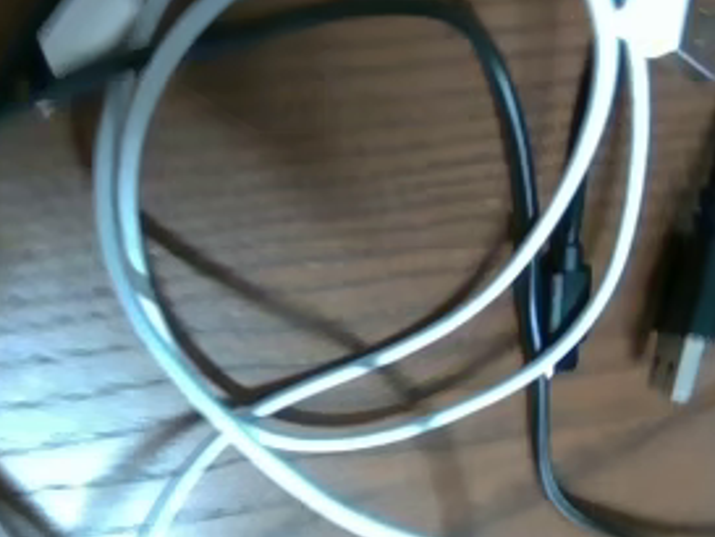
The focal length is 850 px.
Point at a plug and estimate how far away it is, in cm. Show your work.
Position in the image: (697, 265)
Opposite edges: (668, 395), (709, 224)
Size in pixels = sqrt((709 - 668)^2 + (395 - 224)^2) = 176 px
Actual size ≈ 3.7 cm
Distance = focal length * actual size / size in pixels = 850 * 3.7 / 176 = 17.9 cm
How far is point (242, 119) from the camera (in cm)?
14.2
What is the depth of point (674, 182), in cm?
17.2
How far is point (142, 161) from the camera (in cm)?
14.0
